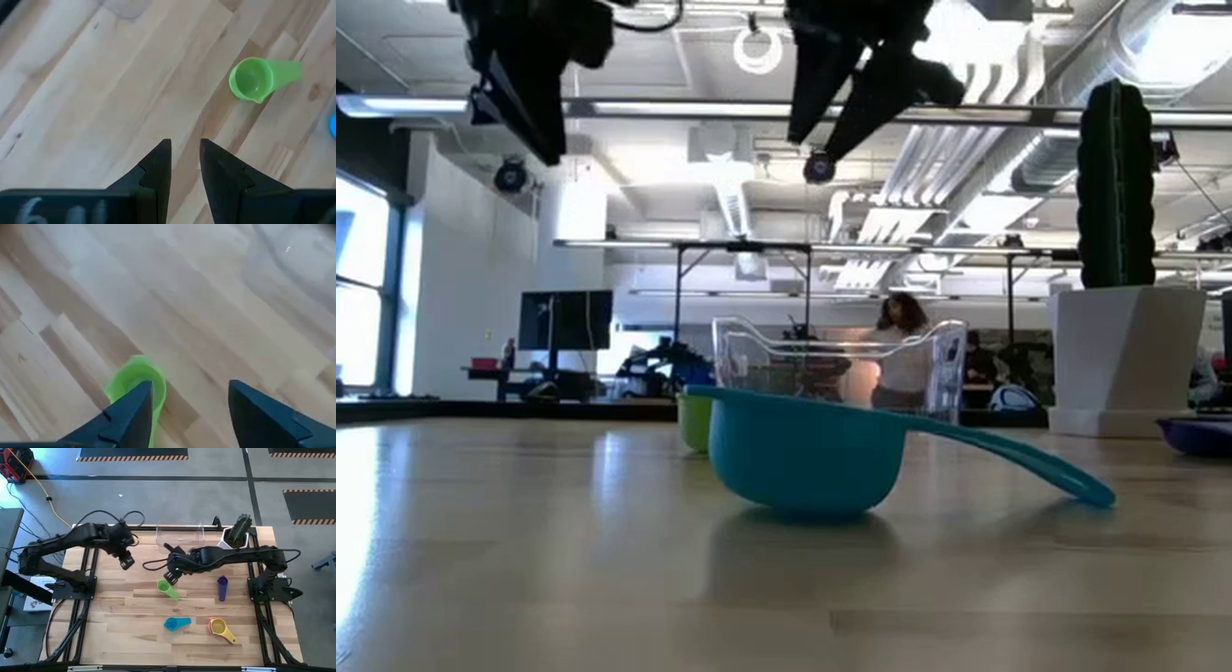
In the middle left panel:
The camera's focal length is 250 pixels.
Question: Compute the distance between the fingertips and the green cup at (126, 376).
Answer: 20.5 cm.

